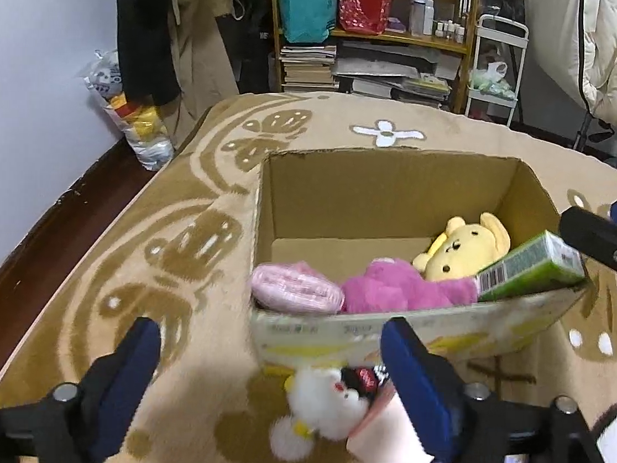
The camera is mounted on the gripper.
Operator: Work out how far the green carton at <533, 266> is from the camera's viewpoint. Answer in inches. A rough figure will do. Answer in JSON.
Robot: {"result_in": 7}
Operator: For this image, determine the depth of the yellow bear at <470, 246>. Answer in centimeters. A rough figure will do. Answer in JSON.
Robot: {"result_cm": 26}
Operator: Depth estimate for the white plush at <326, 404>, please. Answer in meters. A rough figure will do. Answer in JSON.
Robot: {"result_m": 0.20}
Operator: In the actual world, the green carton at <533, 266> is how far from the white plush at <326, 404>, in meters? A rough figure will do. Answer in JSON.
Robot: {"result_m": 0.17}
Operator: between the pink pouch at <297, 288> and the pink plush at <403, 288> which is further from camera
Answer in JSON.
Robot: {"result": "pink plush"}
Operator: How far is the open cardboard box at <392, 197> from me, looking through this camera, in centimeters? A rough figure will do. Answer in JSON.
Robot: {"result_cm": 29}
